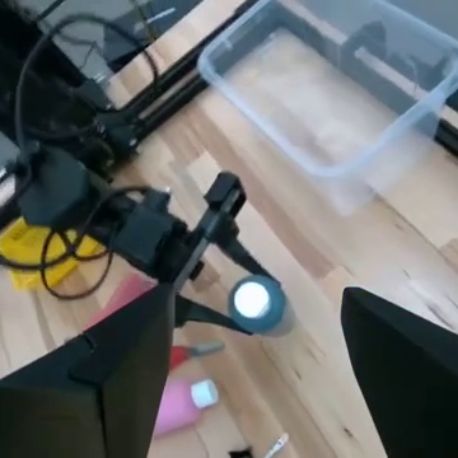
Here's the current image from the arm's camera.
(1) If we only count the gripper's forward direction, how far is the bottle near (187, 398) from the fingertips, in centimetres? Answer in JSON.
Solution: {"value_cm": 27.8}
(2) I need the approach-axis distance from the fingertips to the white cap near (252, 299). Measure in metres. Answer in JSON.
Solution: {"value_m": 0.215}
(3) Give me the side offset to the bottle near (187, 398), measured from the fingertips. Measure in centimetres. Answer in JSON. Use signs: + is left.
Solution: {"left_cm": 5.0}
